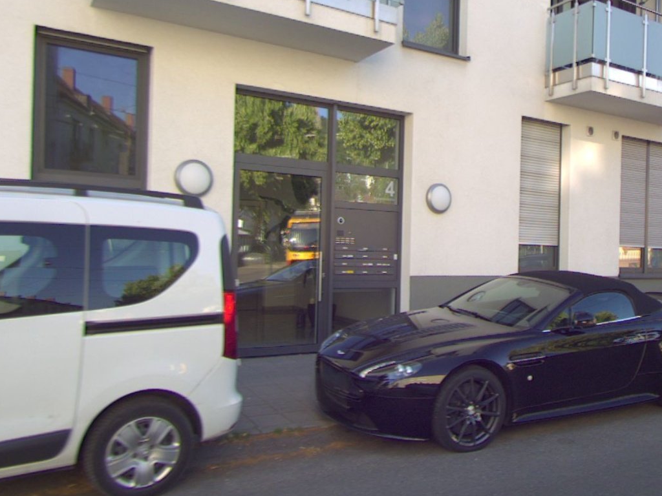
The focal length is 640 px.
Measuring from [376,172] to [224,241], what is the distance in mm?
6615

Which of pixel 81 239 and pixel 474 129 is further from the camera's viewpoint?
pixel 474 129

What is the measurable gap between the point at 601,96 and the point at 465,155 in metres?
2.77

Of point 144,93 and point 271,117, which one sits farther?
point 271,117

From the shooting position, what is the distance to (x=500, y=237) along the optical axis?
9.31 meters

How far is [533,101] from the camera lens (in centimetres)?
953

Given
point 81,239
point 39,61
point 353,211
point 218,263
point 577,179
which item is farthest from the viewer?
point 577,179

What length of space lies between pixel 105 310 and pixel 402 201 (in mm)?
5292

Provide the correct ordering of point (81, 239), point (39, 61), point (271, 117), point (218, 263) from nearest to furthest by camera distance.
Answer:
point (81, 239), point (218, 263), point (39, 61), point (271, 117)

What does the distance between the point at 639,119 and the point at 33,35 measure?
30.3 ft

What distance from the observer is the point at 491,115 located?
9196mm

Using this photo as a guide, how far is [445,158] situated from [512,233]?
5.26 ft

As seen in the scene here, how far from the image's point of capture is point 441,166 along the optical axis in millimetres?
8825

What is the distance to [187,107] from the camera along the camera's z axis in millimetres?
7328

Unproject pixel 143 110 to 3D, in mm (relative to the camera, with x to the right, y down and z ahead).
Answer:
(-1985, -1442, 7314)

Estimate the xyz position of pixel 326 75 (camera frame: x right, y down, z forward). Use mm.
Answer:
(-31, -2069, 8067)

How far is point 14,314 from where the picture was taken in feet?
12.1

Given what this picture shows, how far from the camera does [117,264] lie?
396 cm

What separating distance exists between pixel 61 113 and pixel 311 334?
599 centimetres

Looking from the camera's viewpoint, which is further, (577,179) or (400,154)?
(577,179)

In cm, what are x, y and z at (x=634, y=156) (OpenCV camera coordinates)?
(554, -161, 1093)

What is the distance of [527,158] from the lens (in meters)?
9.76

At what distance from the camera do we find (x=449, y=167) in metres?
8.88
